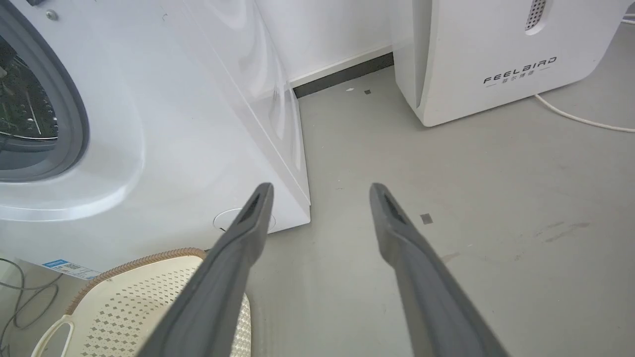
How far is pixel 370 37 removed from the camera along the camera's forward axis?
2.325 feet

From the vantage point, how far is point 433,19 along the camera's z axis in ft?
1.25

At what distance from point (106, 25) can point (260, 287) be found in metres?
0.45

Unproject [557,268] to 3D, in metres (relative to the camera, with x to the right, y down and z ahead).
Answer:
(0.357, 0.137, 0.342)

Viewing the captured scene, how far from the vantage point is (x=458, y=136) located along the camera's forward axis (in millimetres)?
537

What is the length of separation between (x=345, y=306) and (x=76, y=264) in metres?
0.59

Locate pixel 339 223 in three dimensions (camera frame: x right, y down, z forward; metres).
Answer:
(0.048, 0.099, 0.504)

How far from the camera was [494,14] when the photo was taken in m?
0.37

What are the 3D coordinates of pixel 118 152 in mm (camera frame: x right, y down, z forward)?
(-269, -32, 326)

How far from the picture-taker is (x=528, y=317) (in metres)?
0.32

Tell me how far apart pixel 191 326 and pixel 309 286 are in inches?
16.76

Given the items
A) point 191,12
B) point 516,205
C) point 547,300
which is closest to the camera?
point 191,12

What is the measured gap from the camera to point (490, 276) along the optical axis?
0.37 meters

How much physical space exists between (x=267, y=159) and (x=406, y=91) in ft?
1.40

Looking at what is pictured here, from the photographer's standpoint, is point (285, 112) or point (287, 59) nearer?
point (285, 112)

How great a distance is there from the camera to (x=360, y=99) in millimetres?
730

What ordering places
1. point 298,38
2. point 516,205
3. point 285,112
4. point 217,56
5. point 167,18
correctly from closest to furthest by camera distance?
point 167,18
point 217,56
point 516,205
point 285,112
point 298,38

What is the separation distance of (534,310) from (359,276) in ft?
0.82

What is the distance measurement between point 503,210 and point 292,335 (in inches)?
16.57

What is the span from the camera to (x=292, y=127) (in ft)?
1.95

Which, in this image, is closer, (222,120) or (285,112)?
(222,120)

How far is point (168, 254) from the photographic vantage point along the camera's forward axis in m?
0.40

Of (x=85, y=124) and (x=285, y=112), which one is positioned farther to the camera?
(x=285, y=112)
